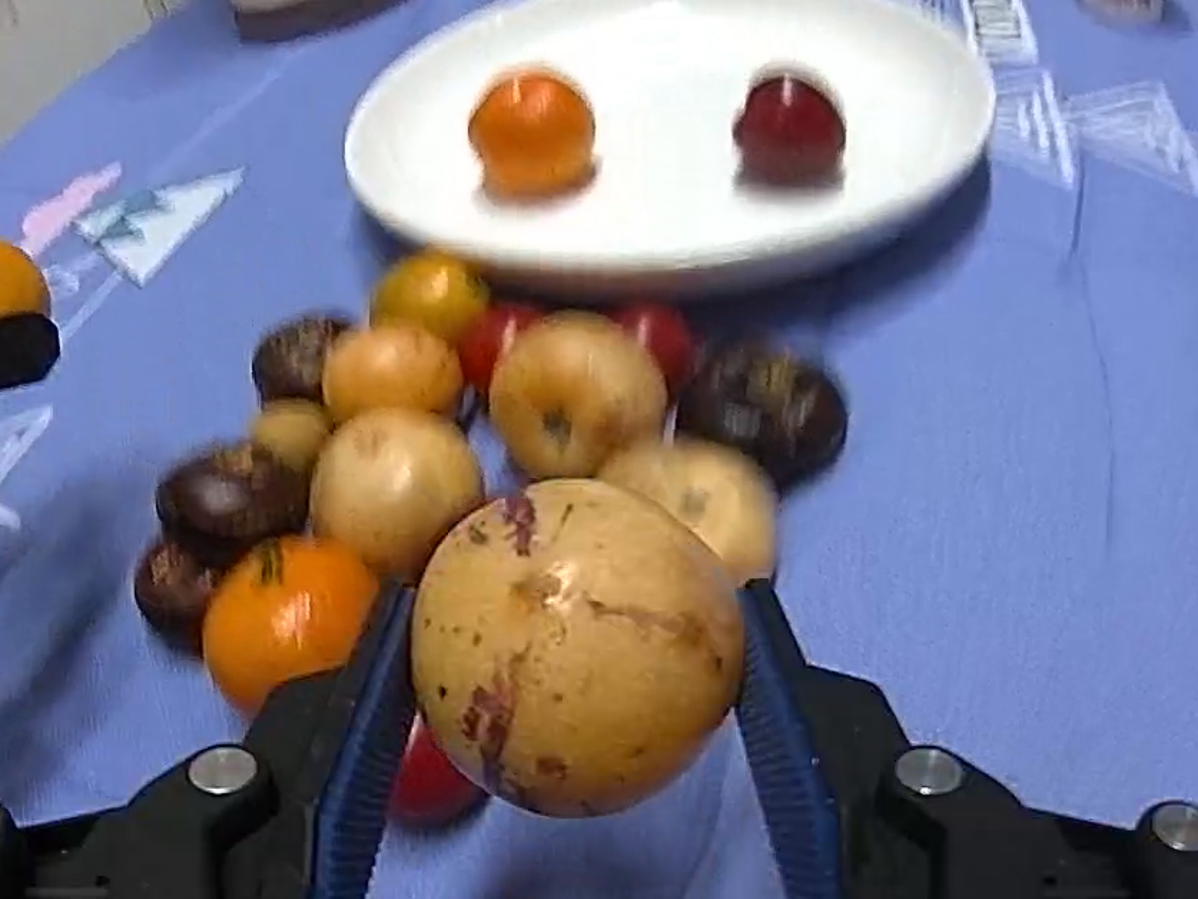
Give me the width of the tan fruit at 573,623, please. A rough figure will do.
Roughly 41 mm
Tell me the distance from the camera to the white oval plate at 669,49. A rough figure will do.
Roughly 407 mm
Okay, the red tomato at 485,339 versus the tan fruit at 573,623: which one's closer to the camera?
The tan fruit
